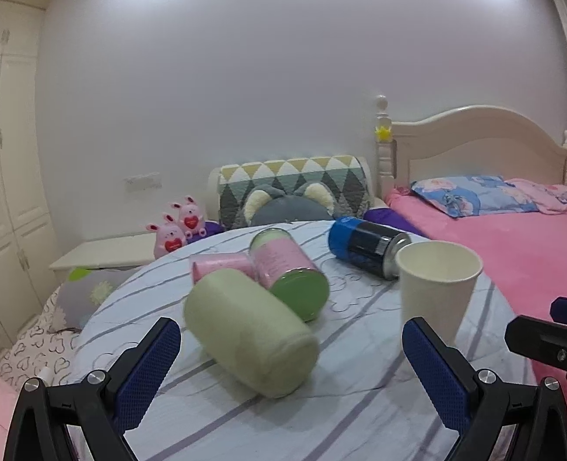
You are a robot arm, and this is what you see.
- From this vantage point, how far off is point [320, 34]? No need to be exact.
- Around 106 centimetres
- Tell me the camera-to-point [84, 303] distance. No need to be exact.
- Around 89 centimetres
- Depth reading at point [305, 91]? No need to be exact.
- Around 117 centimetres
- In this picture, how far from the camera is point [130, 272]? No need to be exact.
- Around 103 centimetres
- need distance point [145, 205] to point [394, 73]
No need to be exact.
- Around 152 centimetres
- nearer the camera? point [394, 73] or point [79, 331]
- Point [79, 331]
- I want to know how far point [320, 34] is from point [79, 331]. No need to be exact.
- Around 177 centimetres
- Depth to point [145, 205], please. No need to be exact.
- Around 140 centimetres
